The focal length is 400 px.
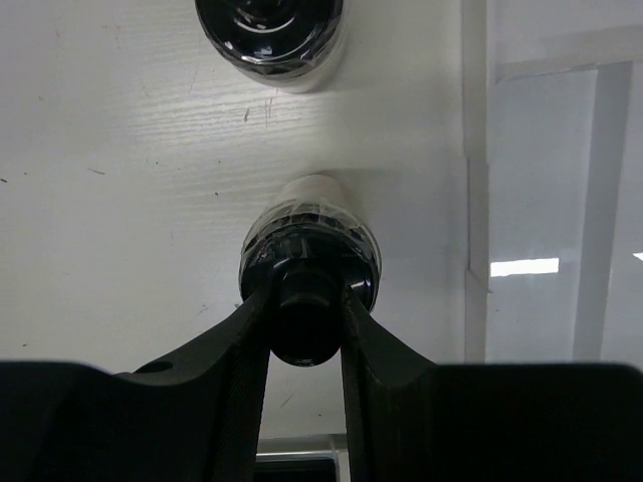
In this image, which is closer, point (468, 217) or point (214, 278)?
point (468, 217)

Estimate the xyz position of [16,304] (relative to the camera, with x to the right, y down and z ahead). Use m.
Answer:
(-0.247, 0.049, 0.316)

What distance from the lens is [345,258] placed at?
0.492 feet

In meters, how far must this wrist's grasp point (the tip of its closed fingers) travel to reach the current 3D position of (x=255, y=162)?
0.149

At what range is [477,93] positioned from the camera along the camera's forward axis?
23.1 cm

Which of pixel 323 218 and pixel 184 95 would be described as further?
pixel 184 95

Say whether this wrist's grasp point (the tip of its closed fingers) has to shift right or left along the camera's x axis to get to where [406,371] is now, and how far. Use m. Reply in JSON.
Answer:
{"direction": "right", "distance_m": 0.021}

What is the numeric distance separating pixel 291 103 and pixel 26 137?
0.619 ft

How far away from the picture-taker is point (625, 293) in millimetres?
289

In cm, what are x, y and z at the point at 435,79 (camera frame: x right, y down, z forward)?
(7.3, -10.6, 25.2)

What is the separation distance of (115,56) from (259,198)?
0.428 ft

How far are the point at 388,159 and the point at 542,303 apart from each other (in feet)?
0.526

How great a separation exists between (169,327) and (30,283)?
0.374 feet

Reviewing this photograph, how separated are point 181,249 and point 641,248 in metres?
0.334

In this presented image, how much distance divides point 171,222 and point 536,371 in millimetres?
287

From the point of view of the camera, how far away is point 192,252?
0.296 metres

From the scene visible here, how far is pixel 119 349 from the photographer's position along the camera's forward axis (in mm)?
326

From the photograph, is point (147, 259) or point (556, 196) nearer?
point (556, 196)

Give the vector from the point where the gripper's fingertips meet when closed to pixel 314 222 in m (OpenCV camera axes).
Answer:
(0.004, -0.025, 0.004)

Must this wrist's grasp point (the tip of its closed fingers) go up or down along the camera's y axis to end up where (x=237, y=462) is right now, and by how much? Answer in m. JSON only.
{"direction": "down", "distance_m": 0.030}

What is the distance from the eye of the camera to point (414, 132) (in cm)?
26.3

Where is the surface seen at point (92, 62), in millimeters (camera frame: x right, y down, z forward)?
(-150, -120, 257)

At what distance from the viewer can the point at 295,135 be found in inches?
10.49

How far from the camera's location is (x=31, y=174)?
282 millimetres

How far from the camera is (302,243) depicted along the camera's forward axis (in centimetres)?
15.0
